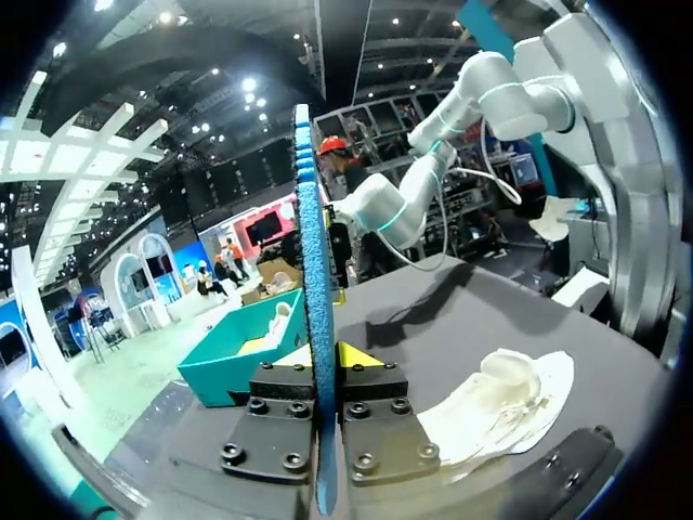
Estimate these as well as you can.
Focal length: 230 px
Q1. Depth of pixel (179, 193) from the viewer?
A1. 5.85 metres

Q2. how far is it pixel (394, 111) to pixel (179, 193)
A2. 6.88 metres

Q3. Distance of pixel (394, 111) from the lens?
A3. 2.09 metres

Q4. I need the depth offset of pixel (165, 191) relative to pixel (351, 397), please.
A4. 5.67 metres

